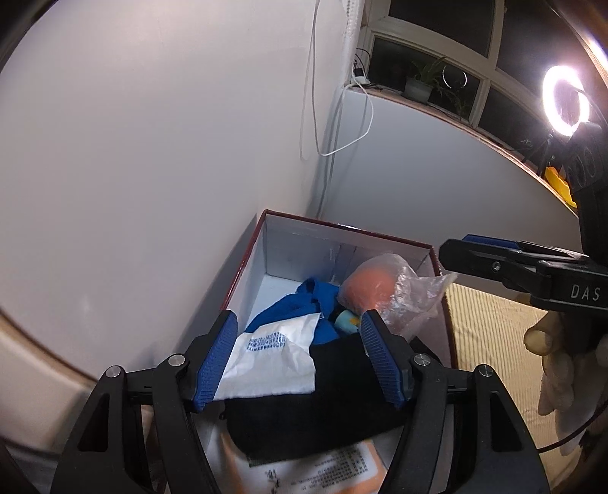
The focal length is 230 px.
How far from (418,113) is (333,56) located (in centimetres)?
25.7

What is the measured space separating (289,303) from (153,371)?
17.5 centimetres

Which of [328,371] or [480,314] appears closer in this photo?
[328,371]

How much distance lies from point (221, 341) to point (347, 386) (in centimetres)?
9.2

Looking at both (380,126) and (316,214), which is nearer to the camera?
(380,126)

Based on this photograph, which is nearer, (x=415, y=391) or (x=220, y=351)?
(x=415, y=391)

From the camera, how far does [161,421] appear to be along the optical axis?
0.144 ft

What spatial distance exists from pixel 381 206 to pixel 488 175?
0.34m

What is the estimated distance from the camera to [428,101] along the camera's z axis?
0.87 m

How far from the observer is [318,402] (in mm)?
126

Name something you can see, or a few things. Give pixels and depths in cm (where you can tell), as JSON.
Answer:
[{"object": "blue cloth", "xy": [300, 304], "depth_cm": 22.7}, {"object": "red-rimmed cardboard box", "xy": [262, 236]}, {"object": "black cloth", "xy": [327, 403], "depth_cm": 12.6}, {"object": "ring light", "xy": [566, 101]}, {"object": "white printed pouch", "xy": [274, 357], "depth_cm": 14.4}, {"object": "yellow striped cloth", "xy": [490, 327], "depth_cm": 26.7}]

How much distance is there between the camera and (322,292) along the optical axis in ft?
0.79

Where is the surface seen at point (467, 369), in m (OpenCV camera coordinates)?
(0.220, 0.154, 0.221)

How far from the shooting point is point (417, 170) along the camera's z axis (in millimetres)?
537

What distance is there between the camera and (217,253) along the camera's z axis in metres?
0.17

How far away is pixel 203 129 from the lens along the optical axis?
0.10 metres

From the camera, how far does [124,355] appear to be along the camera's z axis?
8.3 cm

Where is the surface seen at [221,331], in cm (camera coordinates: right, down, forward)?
(-3.5, 3.5, 9.6)
